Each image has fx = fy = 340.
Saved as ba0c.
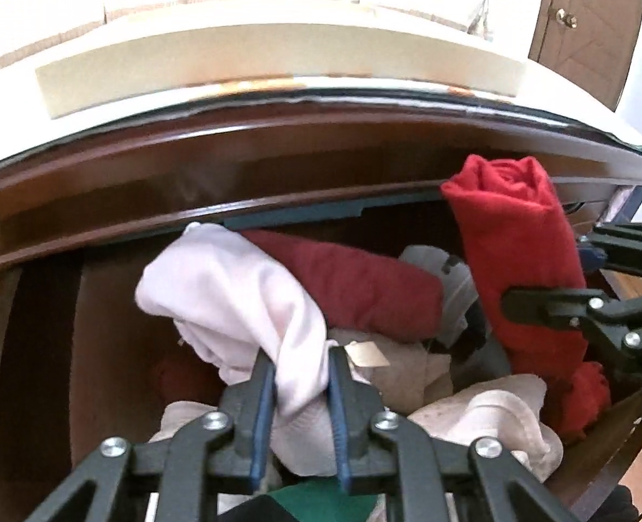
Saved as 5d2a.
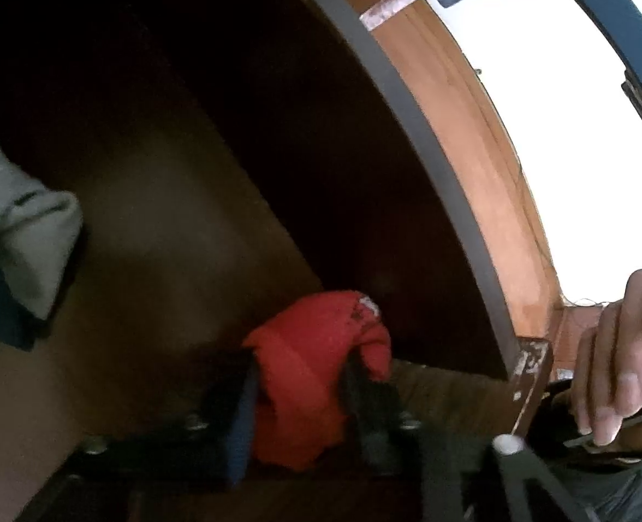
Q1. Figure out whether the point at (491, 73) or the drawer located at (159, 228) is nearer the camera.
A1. It's the drawer located at (159, 228).

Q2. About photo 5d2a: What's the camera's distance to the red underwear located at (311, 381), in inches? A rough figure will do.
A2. 4 inches from the camera.

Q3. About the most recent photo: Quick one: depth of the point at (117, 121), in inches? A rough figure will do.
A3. Somewhere near 4 inches.

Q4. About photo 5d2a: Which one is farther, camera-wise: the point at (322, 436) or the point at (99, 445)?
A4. The point at (322, 436) is deeper.

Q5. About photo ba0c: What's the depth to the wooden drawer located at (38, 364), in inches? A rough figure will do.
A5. Around 5 inches.

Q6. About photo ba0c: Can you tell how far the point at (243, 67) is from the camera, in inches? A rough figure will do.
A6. I'd say 5 inches.

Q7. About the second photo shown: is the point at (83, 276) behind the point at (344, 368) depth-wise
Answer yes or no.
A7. no

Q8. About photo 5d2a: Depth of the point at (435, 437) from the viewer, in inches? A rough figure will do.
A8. Maybe 3 inches.

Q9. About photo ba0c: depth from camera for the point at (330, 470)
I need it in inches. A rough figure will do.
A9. Estimated at 4 inches.

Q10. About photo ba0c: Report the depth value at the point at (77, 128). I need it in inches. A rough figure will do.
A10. Roughly 4 inches from the viewpoint.

